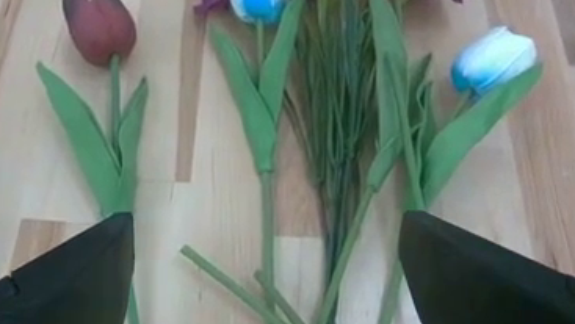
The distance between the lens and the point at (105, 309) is 3.3 inches.
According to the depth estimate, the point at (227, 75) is 11.8 inches from the camera.
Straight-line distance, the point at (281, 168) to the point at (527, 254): 5.2 inches.
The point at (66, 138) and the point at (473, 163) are 8.9 inches apart.
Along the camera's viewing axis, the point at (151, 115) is 11.2 inches out.
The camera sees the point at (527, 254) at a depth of 10.9 inches.
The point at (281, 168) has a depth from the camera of 11.0 inches.
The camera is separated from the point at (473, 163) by 11.6 inches.
